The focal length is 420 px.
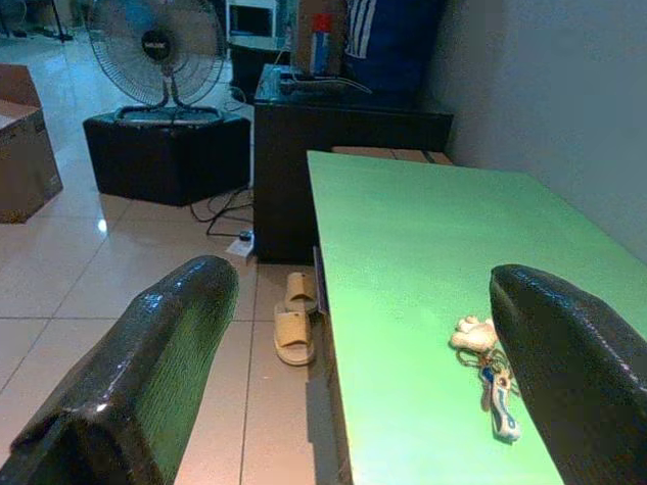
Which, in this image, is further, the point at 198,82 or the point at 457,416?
the point at 198,82

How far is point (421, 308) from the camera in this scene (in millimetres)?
440

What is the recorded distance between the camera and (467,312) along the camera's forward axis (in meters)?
0.45

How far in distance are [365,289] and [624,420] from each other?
39.8 centimetres

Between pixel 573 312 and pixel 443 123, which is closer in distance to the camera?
pixel 573 312

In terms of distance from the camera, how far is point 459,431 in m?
0.32

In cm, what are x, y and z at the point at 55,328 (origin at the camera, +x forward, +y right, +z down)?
(108.2, -69.9, 22.4)

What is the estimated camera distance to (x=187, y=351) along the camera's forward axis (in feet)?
0.25

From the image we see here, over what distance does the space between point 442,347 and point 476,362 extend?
33mm

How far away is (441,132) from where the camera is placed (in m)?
1.16

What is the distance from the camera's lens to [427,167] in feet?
2.69

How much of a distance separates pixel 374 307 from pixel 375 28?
3.424 ft

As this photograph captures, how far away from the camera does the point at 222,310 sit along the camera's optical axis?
95 mm

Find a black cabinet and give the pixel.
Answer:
(286, 171)

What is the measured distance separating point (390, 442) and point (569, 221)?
1.801ft

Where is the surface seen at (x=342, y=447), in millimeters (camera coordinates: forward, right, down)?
(320, 15, 159)

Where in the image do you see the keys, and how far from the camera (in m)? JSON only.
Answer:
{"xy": [484, 358], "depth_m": 0.384}

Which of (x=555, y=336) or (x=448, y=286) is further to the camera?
(x=448, y=286)

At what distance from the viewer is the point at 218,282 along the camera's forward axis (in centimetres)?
9.3
